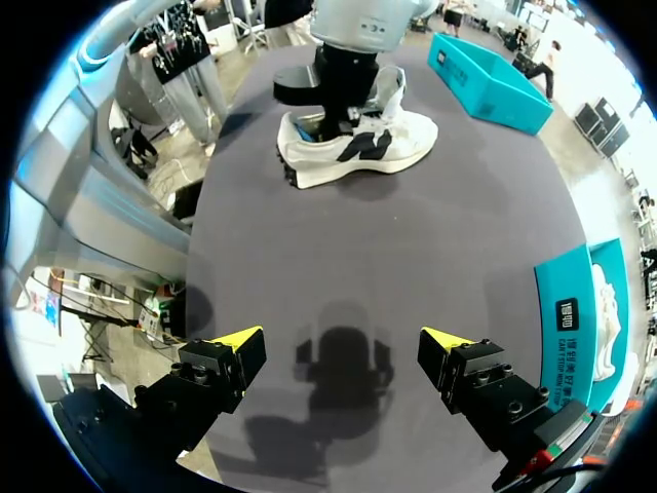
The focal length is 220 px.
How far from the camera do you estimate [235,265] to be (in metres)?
0.313

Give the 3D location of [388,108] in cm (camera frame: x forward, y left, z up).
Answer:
(26.0, -6.7, 21.1)

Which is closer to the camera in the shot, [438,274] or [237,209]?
[438,274]

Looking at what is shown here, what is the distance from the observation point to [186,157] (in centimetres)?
140.1

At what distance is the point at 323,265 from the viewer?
310 millimetres

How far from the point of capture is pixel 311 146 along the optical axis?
10.82 inches

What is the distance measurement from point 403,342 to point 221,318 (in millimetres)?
276

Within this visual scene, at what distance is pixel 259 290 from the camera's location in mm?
301

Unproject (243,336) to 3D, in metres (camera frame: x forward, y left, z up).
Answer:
(0.093, 0.049, -0.041)

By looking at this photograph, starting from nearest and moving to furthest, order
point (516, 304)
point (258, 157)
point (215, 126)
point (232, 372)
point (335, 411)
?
point (232, 372) → point (335, 411) → point (516, 304) → point (258, 157) → point (215, 126)

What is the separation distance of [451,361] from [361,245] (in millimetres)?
248

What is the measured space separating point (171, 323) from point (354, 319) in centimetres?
92.0

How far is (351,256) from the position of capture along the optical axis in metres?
0.314

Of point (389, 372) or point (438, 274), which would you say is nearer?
point (389, 372)

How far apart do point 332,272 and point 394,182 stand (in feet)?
0.612

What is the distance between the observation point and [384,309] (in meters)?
0.290

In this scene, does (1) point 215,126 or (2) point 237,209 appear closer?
(2) point 237,209

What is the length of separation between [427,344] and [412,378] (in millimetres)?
212

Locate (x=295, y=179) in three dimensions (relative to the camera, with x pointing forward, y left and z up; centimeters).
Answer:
(34.0, 7.9, 12.2)

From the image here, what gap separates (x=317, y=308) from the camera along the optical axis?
293 mm

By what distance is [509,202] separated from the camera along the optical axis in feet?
1.108

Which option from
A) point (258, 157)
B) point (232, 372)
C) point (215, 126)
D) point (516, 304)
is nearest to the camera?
point (232, 372)

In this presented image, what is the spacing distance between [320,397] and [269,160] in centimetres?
41.4
